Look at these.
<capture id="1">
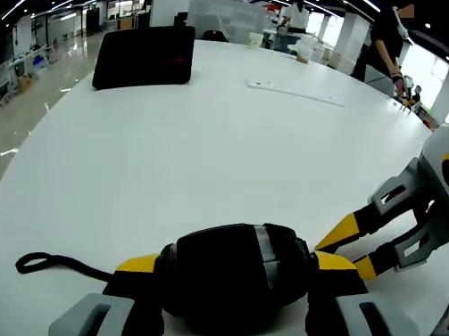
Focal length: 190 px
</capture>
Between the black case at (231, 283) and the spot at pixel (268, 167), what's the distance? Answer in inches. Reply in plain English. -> Somewhere around 7.1 inches.
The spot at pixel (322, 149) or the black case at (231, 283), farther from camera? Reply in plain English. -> That would be the spot at pixel (322, 149).
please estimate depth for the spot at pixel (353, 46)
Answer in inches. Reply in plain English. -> I'd say 143.2 inches.
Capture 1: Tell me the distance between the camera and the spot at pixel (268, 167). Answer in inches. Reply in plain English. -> 9.0 inches, roughly.
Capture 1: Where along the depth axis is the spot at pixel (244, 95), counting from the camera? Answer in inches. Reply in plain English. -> 14.2 inches from the camera.
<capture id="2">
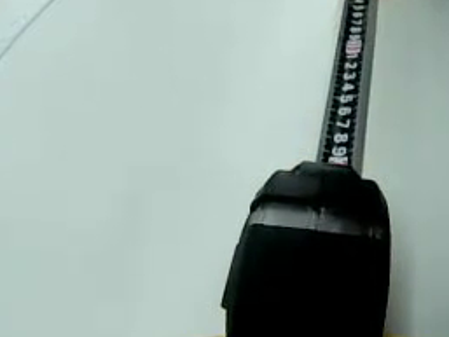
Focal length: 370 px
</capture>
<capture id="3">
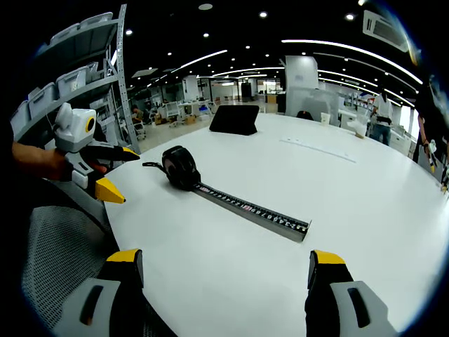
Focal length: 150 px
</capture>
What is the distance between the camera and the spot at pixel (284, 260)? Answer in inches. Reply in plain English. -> Around 6.3 inches.
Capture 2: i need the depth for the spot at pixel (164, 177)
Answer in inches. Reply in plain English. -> 8.6 inches, roughly.
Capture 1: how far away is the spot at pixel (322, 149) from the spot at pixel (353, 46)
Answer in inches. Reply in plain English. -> 238.9 inches or so.
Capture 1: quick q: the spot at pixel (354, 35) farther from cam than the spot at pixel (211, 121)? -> yep
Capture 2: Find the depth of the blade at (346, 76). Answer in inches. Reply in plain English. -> Somewhere near 8.8 inches.
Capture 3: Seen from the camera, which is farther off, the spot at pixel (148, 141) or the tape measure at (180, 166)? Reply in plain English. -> The spot at pixel (148, 141) is farther.
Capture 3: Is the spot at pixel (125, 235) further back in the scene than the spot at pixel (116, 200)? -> yep
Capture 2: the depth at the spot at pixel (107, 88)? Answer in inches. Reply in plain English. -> About 10.8 inches.
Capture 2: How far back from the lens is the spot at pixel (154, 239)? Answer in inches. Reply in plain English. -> Somewhere near 7.7 inches.
